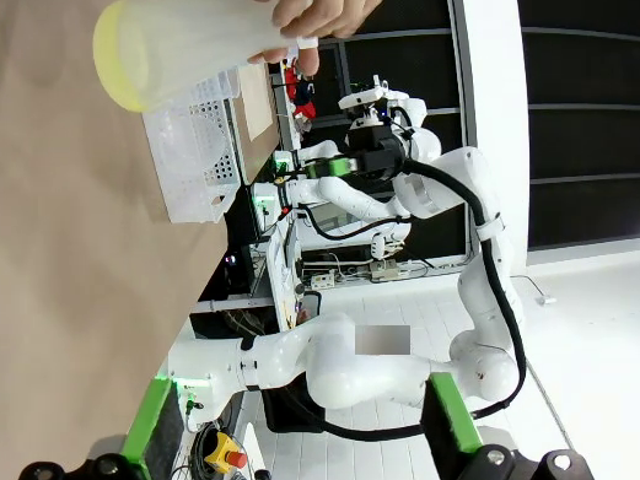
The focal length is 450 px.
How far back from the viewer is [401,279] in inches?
192.86

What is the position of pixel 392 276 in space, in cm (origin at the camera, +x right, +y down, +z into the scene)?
(80.7, 40.5, 488.4)

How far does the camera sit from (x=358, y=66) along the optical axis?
4.142 meters

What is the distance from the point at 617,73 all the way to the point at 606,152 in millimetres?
935

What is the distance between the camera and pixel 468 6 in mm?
3584

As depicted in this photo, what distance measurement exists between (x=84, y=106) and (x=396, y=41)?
411.8 cm

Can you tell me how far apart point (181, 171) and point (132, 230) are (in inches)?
5.14

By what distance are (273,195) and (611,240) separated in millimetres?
4769

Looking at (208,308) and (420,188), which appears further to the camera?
(208,308)

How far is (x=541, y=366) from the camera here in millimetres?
3283

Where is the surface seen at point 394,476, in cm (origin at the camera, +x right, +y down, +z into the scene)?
(49.4, 151.5, 255.1)

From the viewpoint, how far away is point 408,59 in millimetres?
4070

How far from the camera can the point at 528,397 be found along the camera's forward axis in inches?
118.29

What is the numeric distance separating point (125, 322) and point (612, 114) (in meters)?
5.271

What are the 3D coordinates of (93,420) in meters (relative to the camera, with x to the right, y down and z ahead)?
(-0.222, 0.176, 0.373)

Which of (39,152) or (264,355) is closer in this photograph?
(39,152)

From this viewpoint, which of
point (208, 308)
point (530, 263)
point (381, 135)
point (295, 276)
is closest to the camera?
point (381, 135)

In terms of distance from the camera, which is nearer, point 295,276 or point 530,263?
point 295,276

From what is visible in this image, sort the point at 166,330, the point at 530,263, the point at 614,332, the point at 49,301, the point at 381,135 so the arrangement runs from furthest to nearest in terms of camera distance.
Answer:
the point at 530,263 → the point at 614,332 → the point at 381,135 → the point at 166,330 → the point at 49,301

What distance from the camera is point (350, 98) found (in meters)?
0.722

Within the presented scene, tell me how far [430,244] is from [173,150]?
454.3 centimetres

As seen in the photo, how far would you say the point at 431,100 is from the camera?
13.836ft

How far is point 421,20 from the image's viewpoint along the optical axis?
387.3 cm
